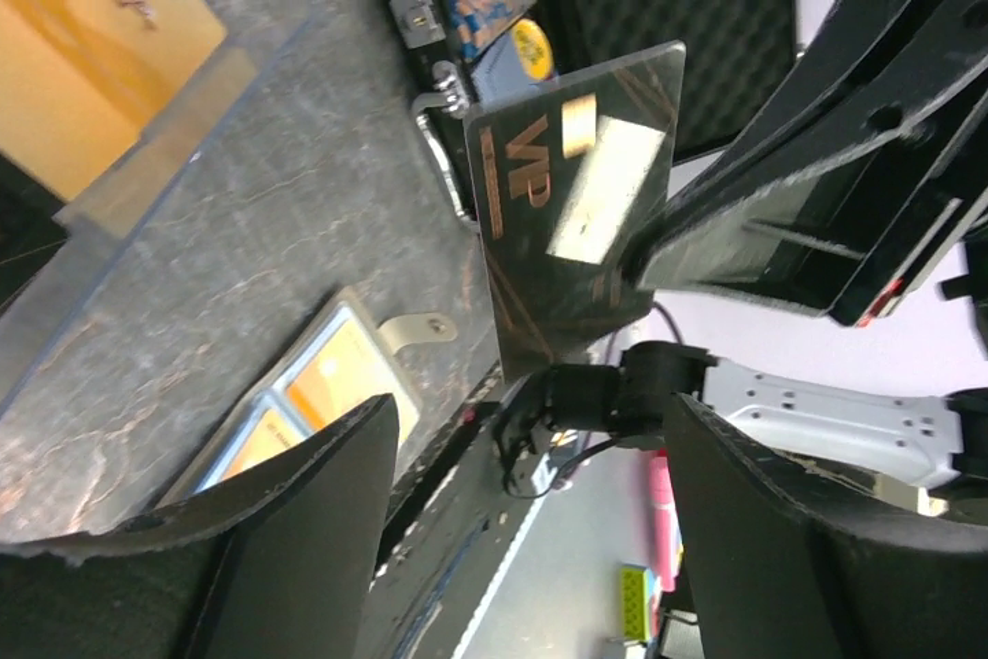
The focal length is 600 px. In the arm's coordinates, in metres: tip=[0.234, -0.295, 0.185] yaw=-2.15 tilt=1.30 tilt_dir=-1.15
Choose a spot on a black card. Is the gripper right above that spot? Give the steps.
Black card: pixel (570, 150)
Going straight down, the gripper lands at: (123, 395)
Gap right in the image: about -0.014 m, after correcting for the viewing angle (in raw pixels, the point is right of the landing spot)
Gap up in the image: about 0.058 m
Image right, in the arm's axes = (cos(yaw), sin(yaw)) = (cos(-2.15), sin(-2.15)) = (-0.547, -0.837)
Image up, in the arm's axes = (-sin(yaw), cos(yaw)) = (0.837, -0.547)
Move = gap right * image right + gap up * image up = -0.014 * (-0.547, -0.837) + 0.058 * (0.837, -0.547) = (0.056, -0.020) m
Target = tip + move = (0.234, -0.295) + (0.056, -0.020) = (0.290, -0.315) m
Length of the move = sqrt(0.056^2 + (-0.020)^2) = 0.059 m
Lined up (within 0.02 m)? 0.059 >= 0.02, so no
